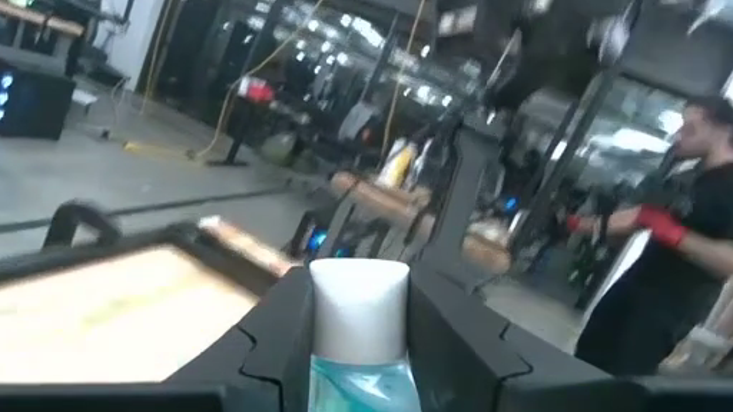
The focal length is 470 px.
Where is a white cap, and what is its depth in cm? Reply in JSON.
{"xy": [361, 283], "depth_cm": 9.6}
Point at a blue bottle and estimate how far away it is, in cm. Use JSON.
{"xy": [364, 404], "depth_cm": 9.0}
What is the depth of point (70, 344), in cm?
42.3
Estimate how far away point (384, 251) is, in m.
3.049
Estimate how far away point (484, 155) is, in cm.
67.6
